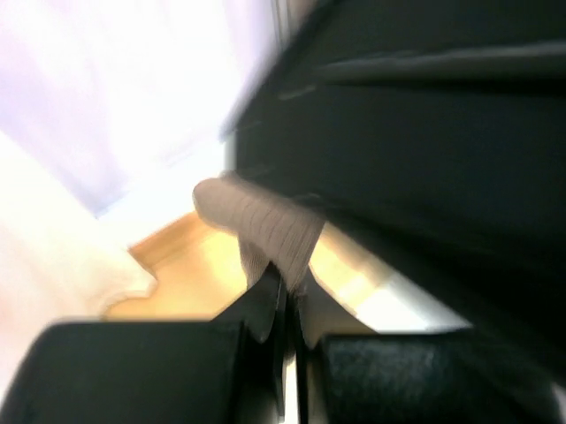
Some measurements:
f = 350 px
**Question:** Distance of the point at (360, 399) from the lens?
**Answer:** 3.0 cm

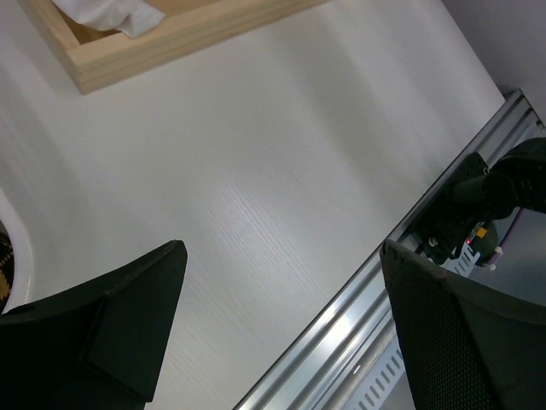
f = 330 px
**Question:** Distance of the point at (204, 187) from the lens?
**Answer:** 34.6 cm

